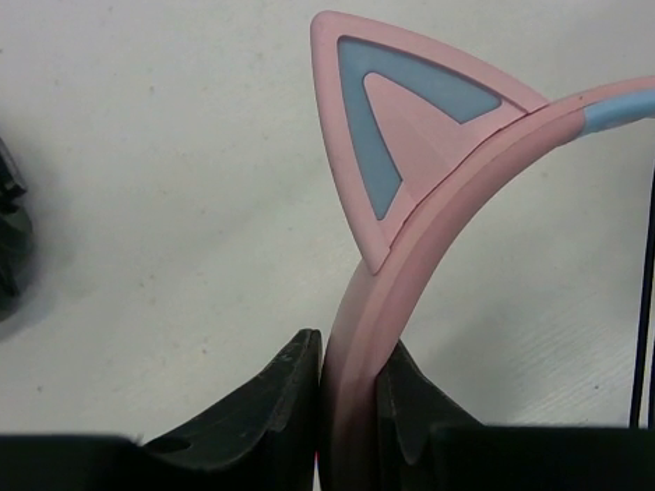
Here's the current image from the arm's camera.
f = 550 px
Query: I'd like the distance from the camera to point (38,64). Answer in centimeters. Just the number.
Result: 38.4
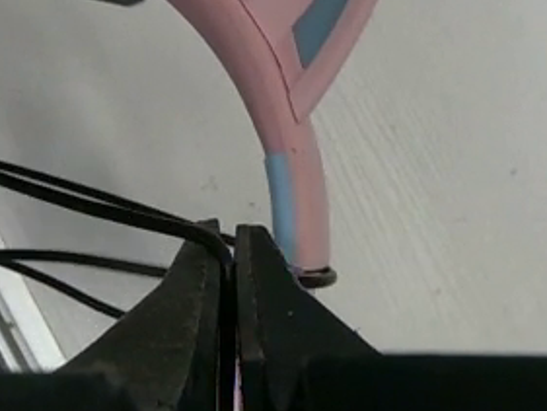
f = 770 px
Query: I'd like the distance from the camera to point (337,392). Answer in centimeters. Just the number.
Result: 3.5
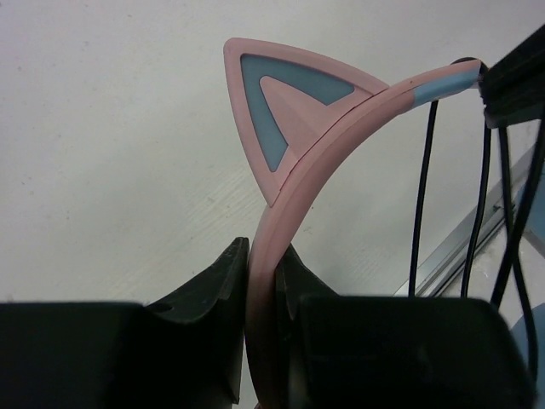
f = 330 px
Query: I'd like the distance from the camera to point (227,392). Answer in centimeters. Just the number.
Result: 8.4
